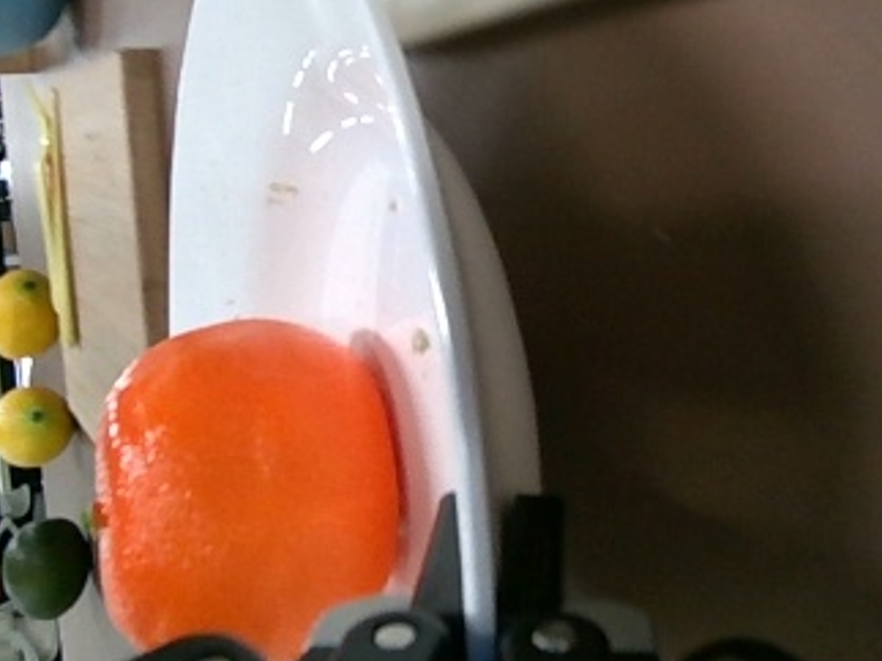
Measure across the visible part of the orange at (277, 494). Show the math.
Actual size ≈ 5.7 cm
Edges: (96, 494), (397, 494)
Size in the image = 397 - 96 = 301 px
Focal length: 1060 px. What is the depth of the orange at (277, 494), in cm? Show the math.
Distance from the camera = focal length * actual size / size in the image = 1060 * 5.7 / 301 = 20.1 cm
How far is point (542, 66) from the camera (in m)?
0.214
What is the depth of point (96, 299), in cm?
62.0
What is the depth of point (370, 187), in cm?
24.6
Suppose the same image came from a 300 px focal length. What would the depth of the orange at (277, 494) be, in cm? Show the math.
Distance from the camera = focal length * actual size / size in the image = 300 * 5.7 / 301 = 5.7 cm
